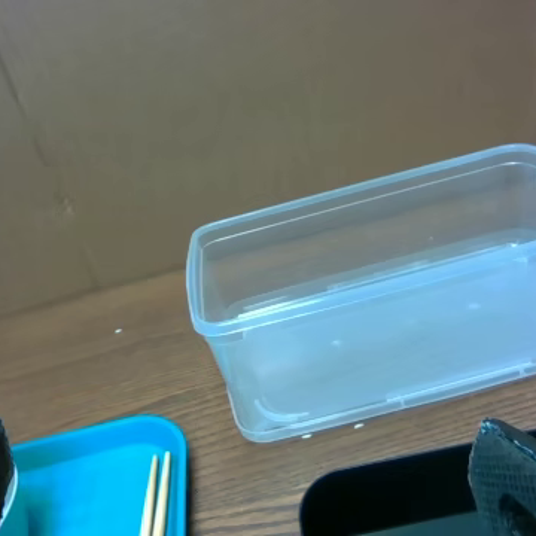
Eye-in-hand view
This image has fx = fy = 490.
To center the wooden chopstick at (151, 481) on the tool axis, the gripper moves 2 inches to the left and 8 inches down.
